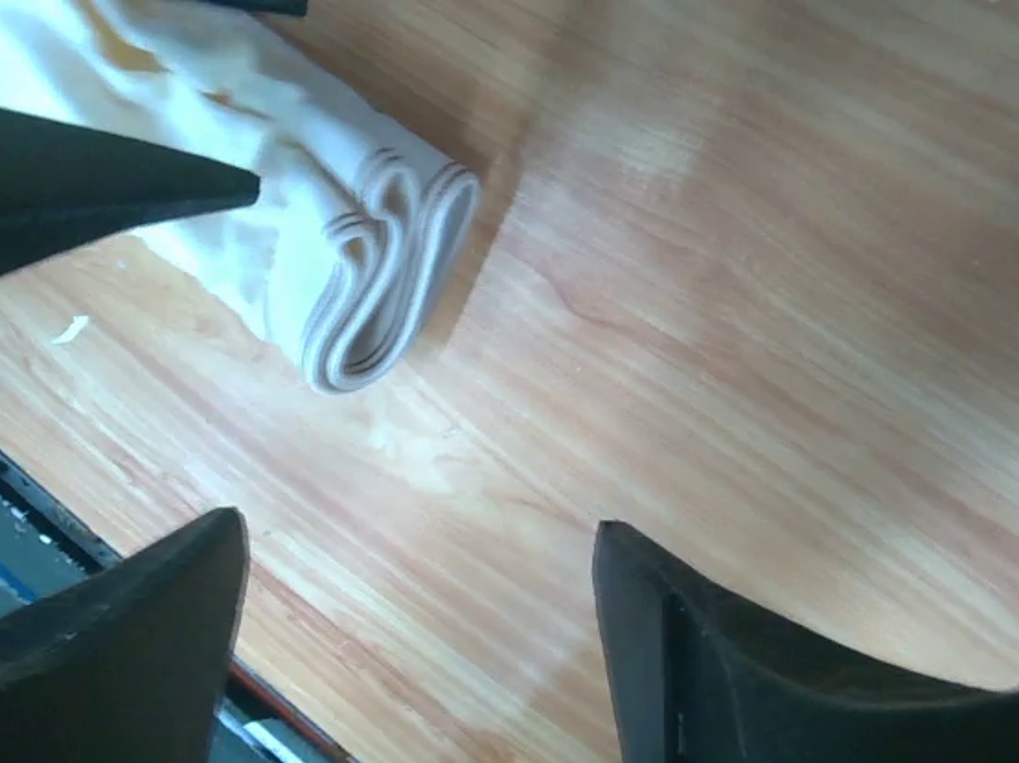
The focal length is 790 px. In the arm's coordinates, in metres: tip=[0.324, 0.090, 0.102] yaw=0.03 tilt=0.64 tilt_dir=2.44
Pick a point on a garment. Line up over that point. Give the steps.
Garment: at (166, 72)
Where the gripper would land: (591, 366)
Error right in the image: about -0.130 m
Error up in the image: about 0.076 m
Image right, in the arm's axes = (cos(yaw), sin(yaw)) = (cos(0.03), sin(0.03)) = (1.000, 0.030)
Image up, in the arm's axes = (-sin(yaw), cos(yaw)) = (-0.030, 1.000)
Move = error right * image right + error up * image up = -0.130 * (1.000, 0.030) + 0.076 * (-0.030, 1.000) = (-0.132, 0.072) m
Target = tip + move = (0.324, 0.090) + (-0.132, 0.072) = (0.192, 0.162) m
Length of the move = sqrt((-0.132)^2 + 0.072^2) = 0.150 m
Lined up to begin with (within 0.02 m)? 0.150 >= 0.02, so no
